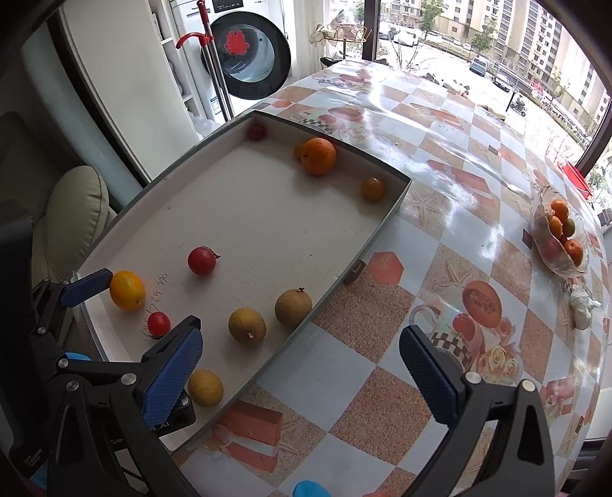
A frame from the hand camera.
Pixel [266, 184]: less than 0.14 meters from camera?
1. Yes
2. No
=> 2. No
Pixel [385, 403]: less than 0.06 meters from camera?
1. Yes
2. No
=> 2. No
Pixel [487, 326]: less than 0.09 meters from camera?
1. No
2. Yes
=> 1. No
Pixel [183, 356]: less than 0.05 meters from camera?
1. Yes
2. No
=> 2. No
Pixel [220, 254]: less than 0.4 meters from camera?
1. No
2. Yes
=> 2. Yes
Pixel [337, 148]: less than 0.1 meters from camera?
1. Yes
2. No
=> 2. No
